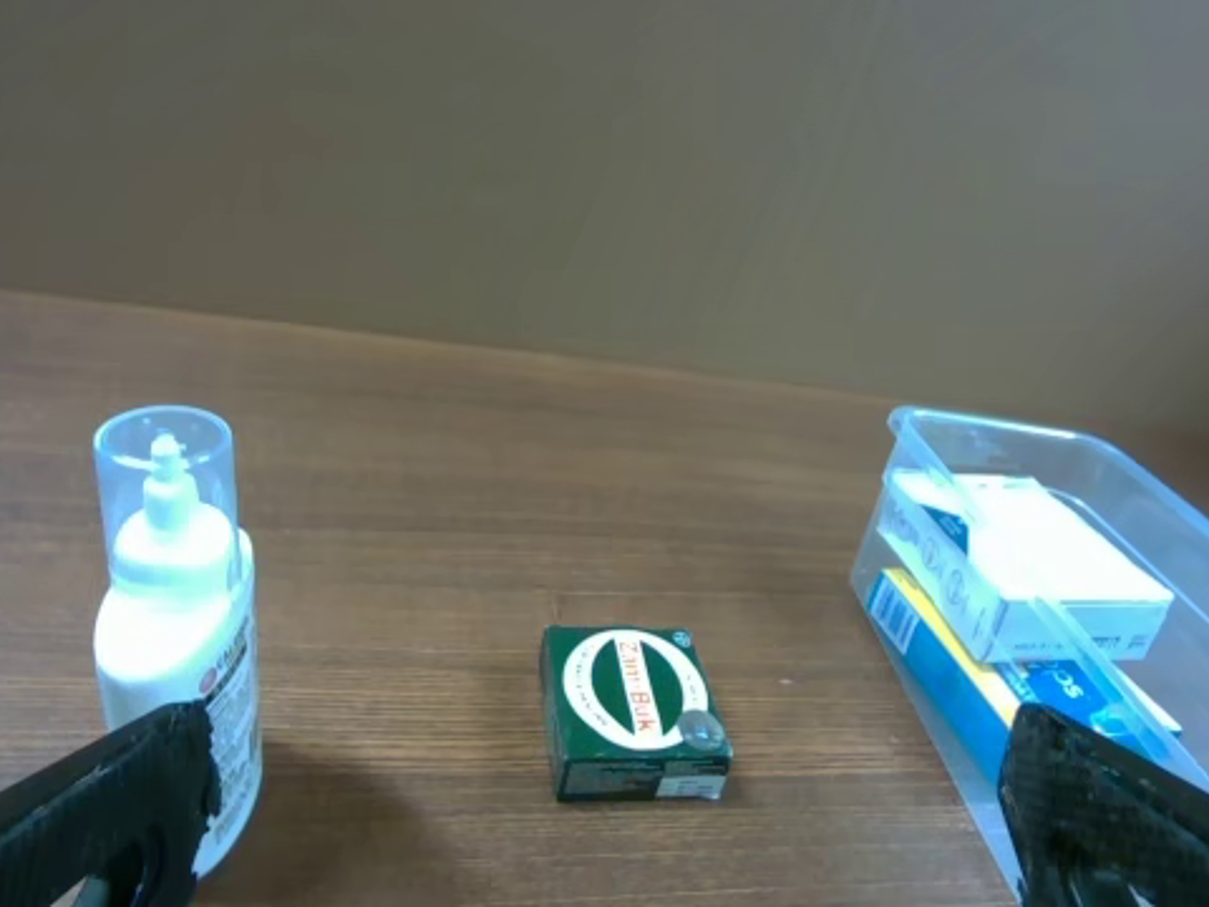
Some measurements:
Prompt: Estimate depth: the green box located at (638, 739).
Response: Around 11.3 inches.

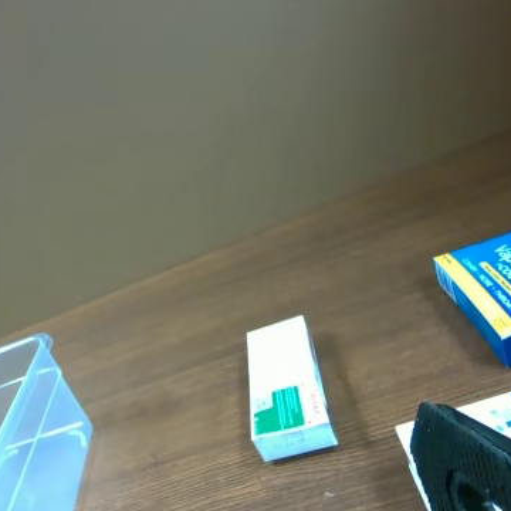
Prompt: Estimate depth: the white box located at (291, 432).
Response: Around 11.5 inches.

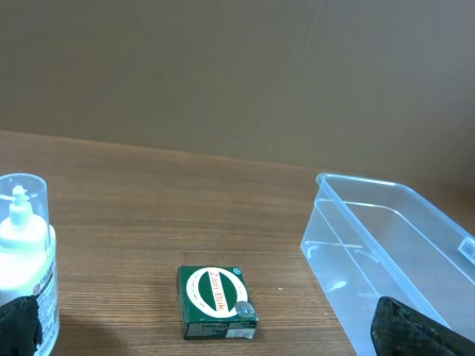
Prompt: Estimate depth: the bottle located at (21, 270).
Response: Around 7.7 inches.

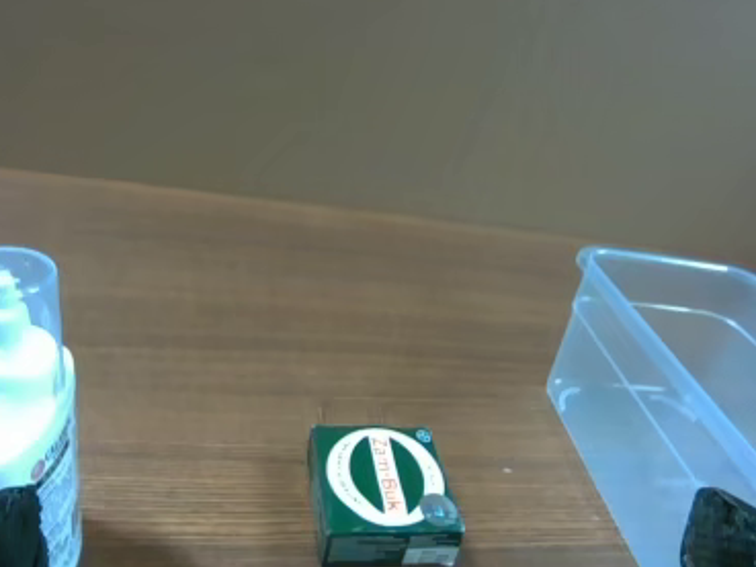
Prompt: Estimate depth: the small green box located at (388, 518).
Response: Around 11.3 inches.

